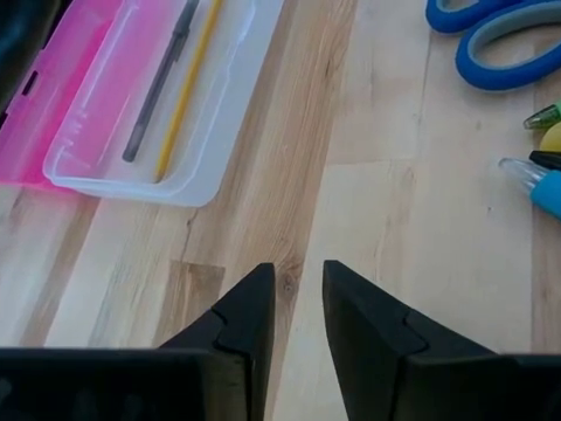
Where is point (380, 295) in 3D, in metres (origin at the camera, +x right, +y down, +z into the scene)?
(0.022, 0.018, 0.083)

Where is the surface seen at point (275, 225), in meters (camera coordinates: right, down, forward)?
(-0.003, 0.007, 0.192)

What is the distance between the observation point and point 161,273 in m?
0.22

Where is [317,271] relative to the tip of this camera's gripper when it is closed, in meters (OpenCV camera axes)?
(0.011, 0.007, 0.062)

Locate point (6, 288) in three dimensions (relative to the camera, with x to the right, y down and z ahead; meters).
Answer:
(-0.217, 0.062, 0.288)

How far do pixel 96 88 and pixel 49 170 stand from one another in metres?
0.07

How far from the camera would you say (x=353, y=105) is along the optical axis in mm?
199

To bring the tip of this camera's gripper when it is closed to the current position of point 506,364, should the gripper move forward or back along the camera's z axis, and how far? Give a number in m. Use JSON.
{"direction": "back", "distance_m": 0.072}

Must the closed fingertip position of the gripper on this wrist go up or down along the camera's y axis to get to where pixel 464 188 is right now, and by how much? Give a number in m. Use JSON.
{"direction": "up", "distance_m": 0.029}

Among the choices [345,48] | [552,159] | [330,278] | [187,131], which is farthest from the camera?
[187,131]

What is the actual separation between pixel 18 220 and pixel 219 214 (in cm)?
22.4

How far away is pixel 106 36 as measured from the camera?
0.28 m

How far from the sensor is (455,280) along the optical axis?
0.471 feet

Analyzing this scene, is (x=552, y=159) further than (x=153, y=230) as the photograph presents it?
No

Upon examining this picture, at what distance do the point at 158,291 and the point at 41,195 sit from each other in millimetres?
185

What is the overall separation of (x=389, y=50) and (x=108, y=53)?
0.674 ft

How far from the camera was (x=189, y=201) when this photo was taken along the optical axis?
0.21m

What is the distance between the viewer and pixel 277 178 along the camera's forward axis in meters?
0.20

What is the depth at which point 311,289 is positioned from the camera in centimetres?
16.9

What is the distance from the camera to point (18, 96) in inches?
13.88

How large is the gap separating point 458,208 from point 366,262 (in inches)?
1.67

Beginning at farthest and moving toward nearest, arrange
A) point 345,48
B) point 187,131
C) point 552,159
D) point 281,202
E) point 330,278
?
1. point 187,131
2. point 345,48
3. point 281,202
4. point 552,159
5. point 330,278

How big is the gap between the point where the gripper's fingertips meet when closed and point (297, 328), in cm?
6.3

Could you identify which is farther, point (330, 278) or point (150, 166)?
point (150, 166)

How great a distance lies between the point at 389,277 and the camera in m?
0.15

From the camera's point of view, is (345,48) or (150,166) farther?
(150,166)

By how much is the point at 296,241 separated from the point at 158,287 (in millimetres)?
87
